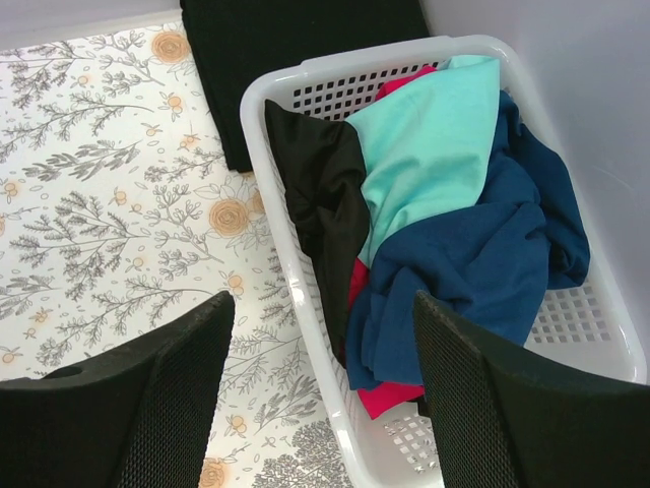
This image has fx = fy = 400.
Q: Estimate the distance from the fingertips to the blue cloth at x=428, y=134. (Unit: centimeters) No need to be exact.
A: 20 cm
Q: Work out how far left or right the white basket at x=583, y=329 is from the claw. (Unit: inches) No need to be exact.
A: 9 in right
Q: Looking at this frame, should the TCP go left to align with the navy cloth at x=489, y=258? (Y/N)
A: N
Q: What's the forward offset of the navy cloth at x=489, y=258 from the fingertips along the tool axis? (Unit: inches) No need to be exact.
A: 3 in
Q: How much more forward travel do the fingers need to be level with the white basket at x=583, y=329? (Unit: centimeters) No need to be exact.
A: 10 cm
